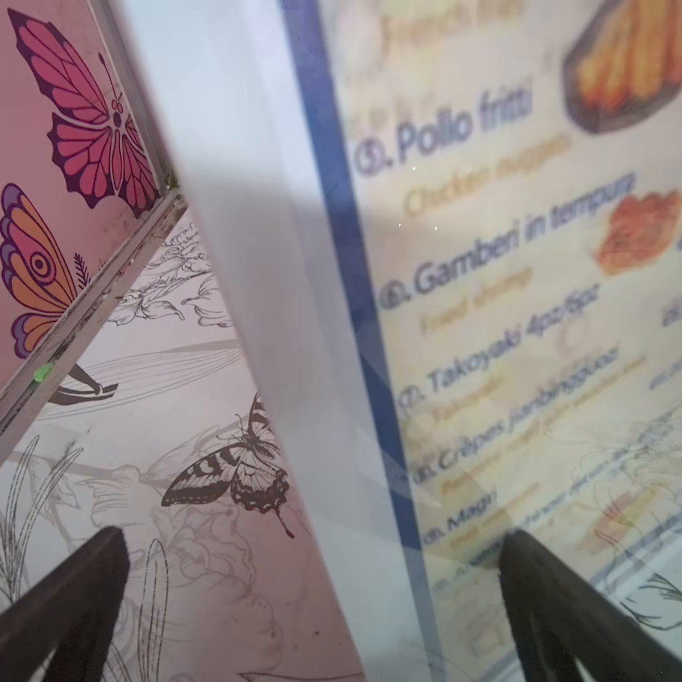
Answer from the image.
1. Move the jaws to point at the menu: how far each way?
[A] 5 cm to the right; 8 cm up
[B] 5 cm to the left; 8 cm down
[C] 5 cm to the left; 8 cm up
[D] 5 cm to the right; 8 cm down
[A]
